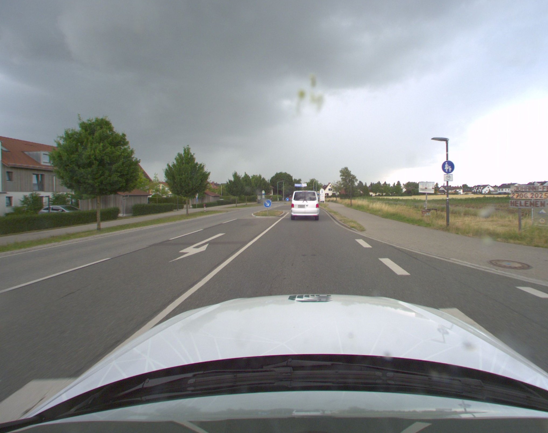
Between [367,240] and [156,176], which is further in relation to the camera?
[156,176]

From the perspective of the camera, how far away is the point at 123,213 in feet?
104

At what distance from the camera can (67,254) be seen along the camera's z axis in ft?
28.3

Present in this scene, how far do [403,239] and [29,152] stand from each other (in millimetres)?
47088

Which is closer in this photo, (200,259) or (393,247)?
(200,259)

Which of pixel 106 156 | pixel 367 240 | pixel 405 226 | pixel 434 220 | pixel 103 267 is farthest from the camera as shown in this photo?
pixel 106 156

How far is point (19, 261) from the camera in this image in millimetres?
7860

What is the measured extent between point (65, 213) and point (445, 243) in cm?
2648

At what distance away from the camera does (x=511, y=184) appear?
8109 millimetres

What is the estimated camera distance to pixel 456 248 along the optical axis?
276 inches

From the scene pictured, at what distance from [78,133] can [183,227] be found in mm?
8666

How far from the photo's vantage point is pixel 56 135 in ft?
55.5

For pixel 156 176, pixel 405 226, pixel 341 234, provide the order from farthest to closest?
pixel 156 176, pixel 405 226, pixel 341 234

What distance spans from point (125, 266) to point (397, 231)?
32.3ft

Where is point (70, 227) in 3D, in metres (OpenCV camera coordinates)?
(-14.94, 0.73, 21.71)

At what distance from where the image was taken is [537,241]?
736 cm

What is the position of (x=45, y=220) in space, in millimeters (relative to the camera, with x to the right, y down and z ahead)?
(-16296, 137, 21295)

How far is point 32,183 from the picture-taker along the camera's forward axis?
121ft

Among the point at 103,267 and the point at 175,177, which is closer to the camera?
the point at 103,267

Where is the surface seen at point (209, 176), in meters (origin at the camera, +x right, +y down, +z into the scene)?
(-6.81, -4.38, 29.26)

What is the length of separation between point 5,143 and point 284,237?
45430 millimetres

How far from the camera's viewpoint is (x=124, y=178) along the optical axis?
17.7 m

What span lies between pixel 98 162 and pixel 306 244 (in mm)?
14982
